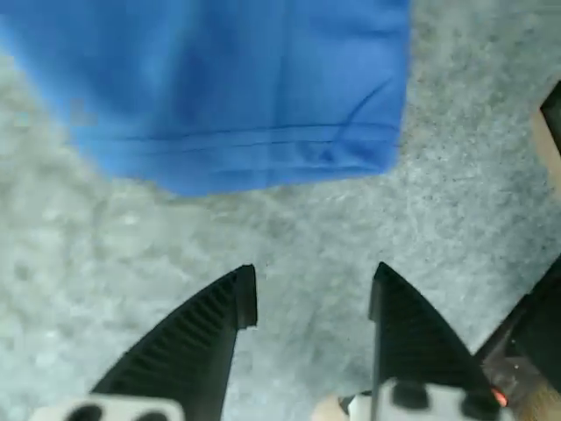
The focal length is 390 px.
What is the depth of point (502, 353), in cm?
20.1
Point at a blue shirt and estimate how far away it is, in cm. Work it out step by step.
Location: (237, 78)
Endpoints: (45, 97), (405, 97)
Apparent size = 405 − 45 = 360 px
True size ≈ 15.5 cm
Distance from the camera = focal length × true size ÷ apparent size = 390 × 15.5 ÷ 360 = 16.8 cm
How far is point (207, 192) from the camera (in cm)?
18.3
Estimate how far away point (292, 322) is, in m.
0.203
